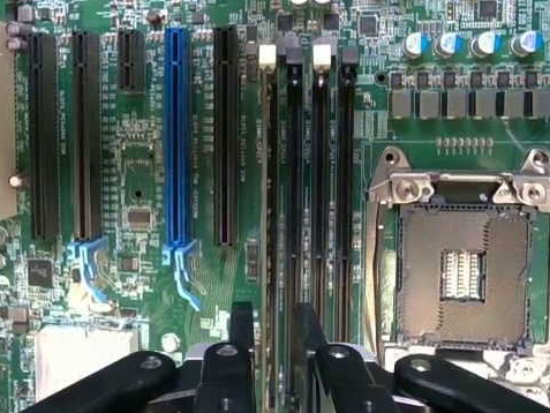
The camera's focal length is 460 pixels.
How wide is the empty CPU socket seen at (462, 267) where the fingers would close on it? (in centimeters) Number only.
4.8

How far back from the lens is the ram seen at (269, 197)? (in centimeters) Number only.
18.7

